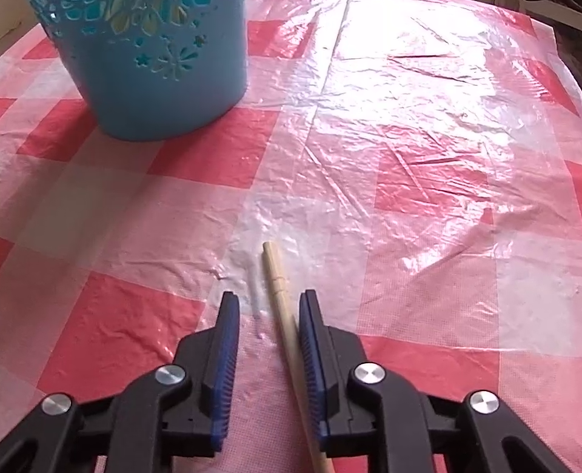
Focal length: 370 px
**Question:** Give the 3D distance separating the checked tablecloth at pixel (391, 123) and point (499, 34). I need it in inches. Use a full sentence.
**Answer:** The 3D distance between the checked tablecloth at pixel (391, 123) and point (499, 34) comes to 6.9 inches.

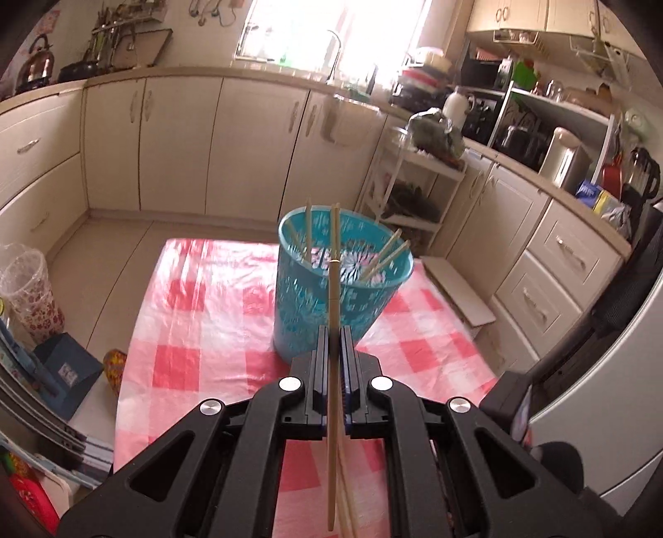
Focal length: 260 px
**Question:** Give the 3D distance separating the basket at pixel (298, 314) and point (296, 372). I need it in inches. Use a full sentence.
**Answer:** The 3D distance between the basket at pixel (298, 314) and point (296, 372) comes to 5.5 inches.

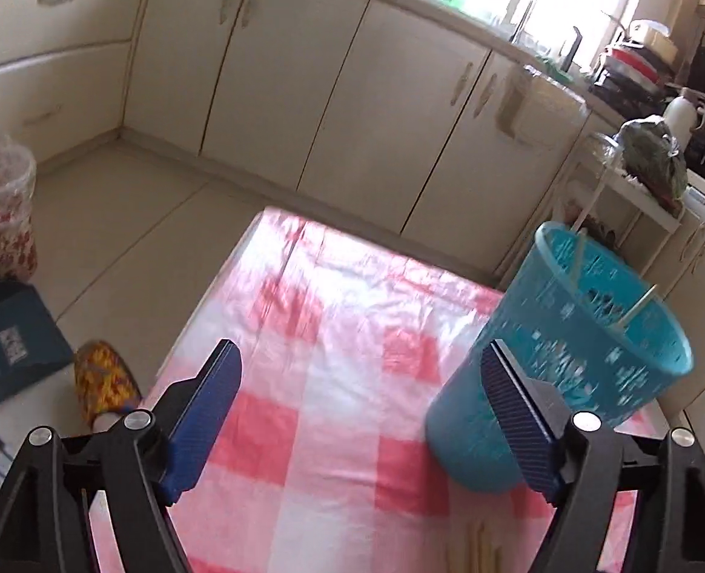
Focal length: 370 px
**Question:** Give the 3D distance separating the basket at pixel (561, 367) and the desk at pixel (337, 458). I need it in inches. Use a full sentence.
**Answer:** The 3D distance between the basket at pixel (561, 367) and the desk at pixel (337, 458) comes to 5.6 inches.

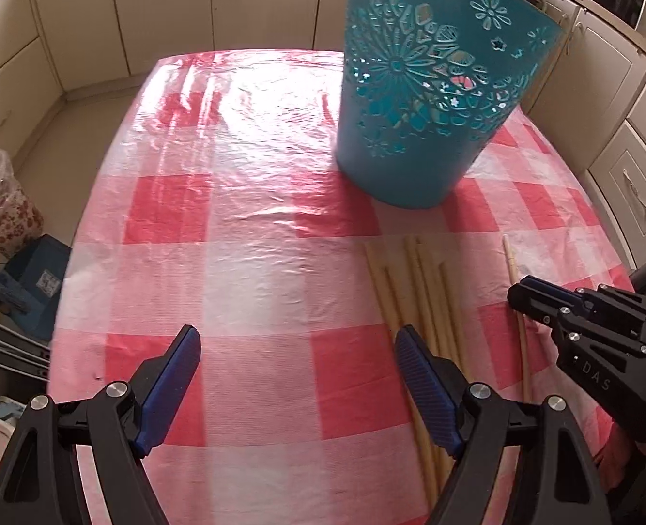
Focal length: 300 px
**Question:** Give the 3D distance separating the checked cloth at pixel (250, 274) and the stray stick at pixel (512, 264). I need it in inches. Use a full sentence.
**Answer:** The 3D distance between the checked cloth at pixel (250, 274) and the stray stick at pixel (512, 264) comes to 7.6 inches.

